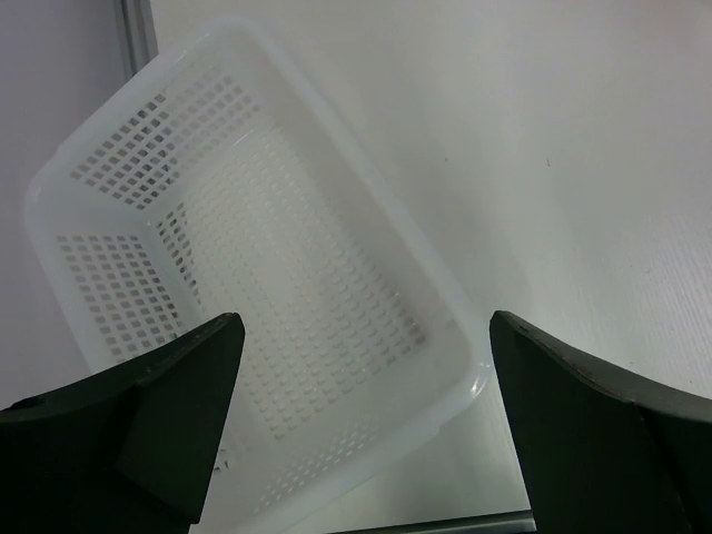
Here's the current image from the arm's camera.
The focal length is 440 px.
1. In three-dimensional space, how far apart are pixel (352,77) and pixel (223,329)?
348 mm
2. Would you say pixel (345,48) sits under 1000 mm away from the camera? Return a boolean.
True
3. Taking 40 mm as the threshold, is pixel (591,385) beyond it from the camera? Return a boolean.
True
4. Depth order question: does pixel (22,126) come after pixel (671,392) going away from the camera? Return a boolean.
True
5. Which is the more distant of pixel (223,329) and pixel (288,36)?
Pixel (288,36)
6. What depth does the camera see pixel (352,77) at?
414 mm
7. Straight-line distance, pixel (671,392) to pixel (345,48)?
418 mm
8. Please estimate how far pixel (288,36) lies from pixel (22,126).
259 mm
